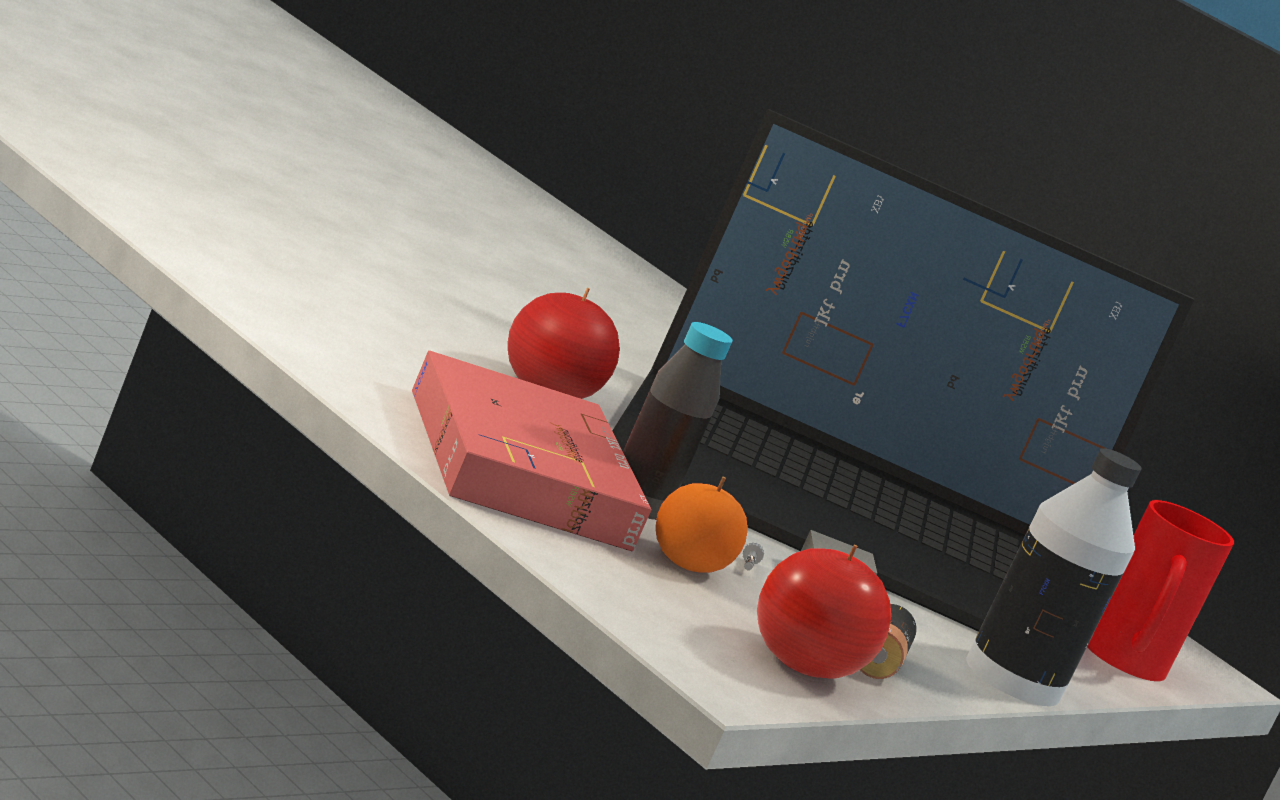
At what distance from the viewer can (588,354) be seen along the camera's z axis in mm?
2203

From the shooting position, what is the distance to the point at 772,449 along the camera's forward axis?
2.301m

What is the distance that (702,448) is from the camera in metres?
2.237

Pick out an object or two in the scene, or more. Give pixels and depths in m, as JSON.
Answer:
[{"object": "laptop", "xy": [907, 364], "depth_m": 2.363}, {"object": "bottle", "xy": [1059, 585], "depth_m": 2.025}]

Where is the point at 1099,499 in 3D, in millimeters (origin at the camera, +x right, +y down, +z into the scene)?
(303, 66, 2024)

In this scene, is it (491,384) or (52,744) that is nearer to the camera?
(491,384)

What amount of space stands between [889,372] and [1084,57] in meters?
0.431

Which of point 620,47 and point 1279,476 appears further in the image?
point 620,47

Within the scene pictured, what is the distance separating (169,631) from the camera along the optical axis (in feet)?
10.489

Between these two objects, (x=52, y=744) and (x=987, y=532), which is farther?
(x=52, y=744)

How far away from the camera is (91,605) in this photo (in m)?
3.179

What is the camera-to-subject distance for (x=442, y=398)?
2.051m

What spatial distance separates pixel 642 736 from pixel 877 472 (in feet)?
2.156

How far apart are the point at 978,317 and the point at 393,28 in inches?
41.35

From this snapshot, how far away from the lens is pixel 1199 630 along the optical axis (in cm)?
253.5

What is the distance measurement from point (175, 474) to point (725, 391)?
1.189m

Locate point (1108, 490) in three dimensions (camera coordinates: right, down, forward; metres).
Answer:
(0.309, 0.060, 2.026)

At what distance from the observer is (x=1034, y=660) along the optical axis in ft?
6.695
